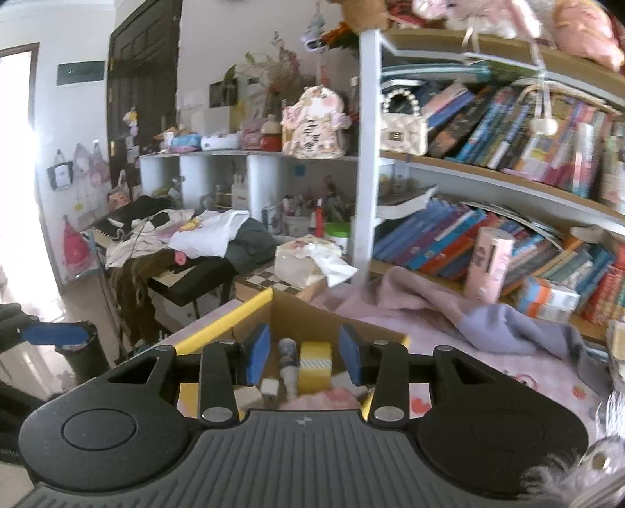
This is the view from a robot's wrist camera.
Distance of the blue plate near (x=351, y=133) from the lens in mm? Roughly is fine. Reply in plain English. I'd need a view that shows the blue plate, and this one doesn't.
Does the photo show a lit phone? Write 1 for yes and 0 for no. 0
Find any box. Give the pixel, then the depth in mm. (x=222, y=324), 390 millimetres
